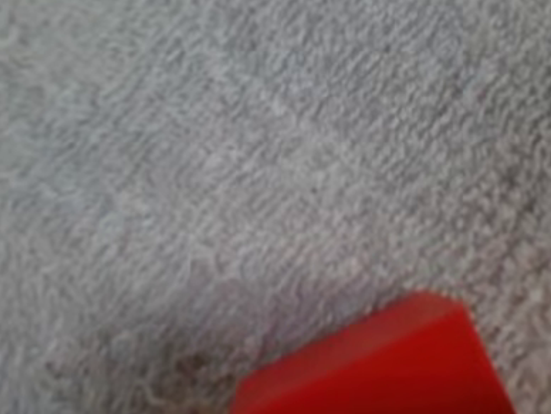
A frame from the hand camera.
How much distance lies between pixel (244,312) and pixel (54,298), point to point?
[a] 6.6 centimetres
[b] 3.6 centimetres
b
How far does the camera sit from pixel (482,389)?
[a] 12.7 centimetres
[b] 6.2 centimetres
a
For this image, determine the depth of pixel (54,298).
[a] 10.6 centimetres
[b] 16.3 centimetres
b
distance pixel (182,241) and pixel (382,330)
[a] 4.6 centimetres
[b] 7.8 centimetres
a
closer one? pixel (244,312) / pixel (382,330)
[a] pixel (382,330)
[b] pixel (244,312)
a
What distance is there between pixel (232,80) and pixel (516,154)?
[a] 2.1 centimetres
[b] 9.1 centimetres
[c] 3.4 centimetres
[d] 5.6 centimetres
d
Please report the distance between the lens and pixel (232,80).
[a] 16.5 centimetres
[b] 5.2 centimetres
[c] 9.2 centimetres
a
